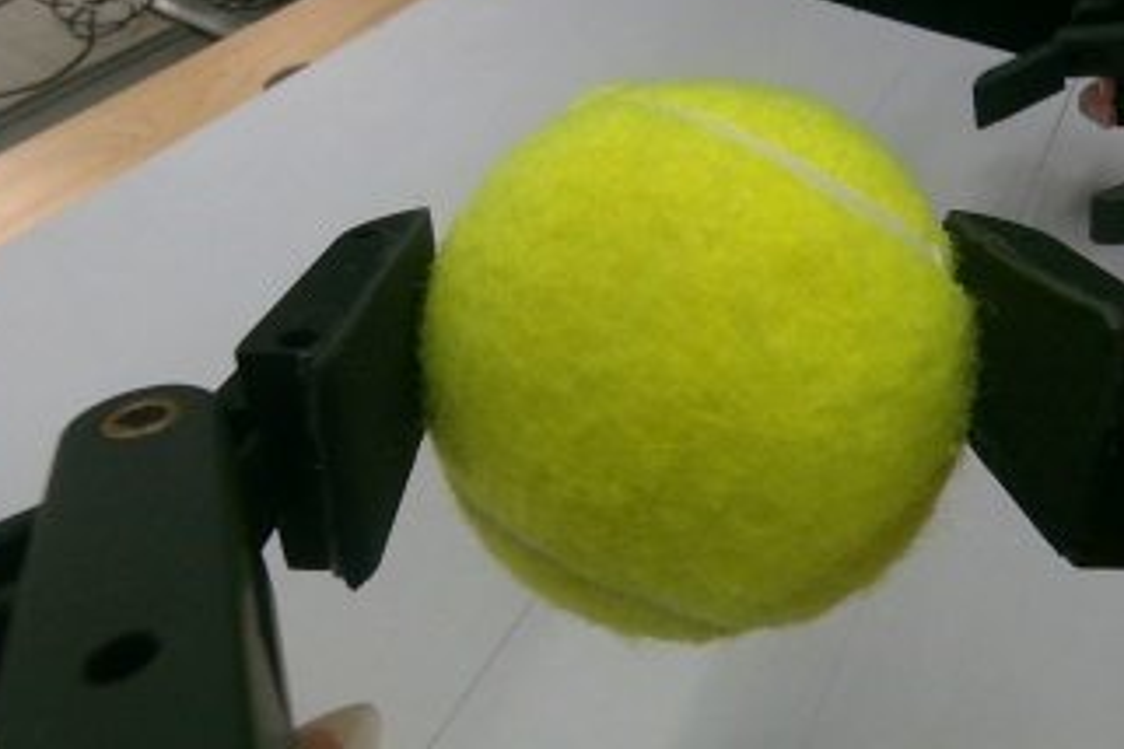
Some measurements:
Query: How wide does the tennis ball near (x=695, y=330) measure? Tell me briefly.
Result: Just about 56mm.
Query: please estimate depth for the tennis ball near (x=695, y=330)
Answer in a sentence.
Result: Its depth is about 63mm.
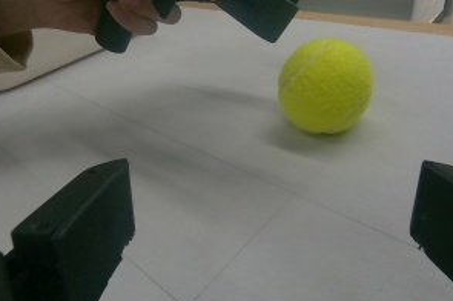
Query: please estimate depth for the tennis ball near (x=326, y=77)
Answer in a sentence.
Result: Its depth is about 213mm.
